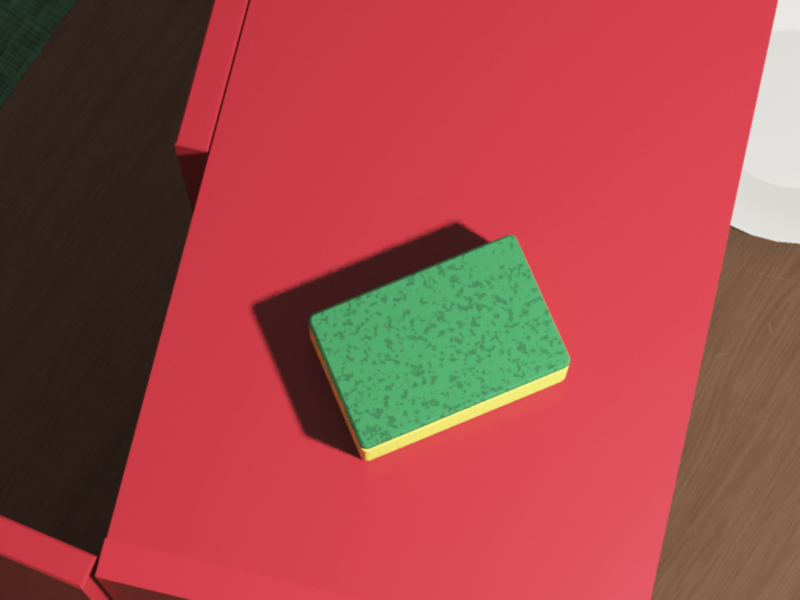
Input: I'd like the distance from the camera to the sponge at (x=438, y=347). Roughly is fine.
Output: Looking through the camera, the sponge at (x=438, y=347) is about 0.97 meters away.
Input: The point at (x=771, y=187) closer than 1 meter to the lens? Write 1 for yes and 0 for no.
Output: 0
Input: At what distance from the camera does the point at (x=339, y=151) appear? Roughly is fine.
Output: From the look of it, the point at (x=339, y=151) is 1.02 meters from the camera.
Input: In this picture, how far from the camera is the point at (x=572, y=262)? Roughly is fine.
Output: Measured from the camera, the point at (x=572, y=262) is 1.01 meters away.
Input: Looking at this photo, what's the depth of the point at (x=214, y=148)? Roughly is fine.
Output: The point at (x=214, y=148) has a depth from the camera of 1.02 meters.
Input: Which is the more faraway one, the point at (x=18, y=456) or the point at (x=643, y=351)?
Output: When the point at (x=18, y=456) and the point at (x=643, y=351) are compared by camera distance, the farther is the point at (x=18, y=456).
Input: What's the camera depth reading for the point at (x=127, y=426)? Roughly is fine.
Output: From the lens, the point at (x=127, y=426) is about 1.65 meters away.
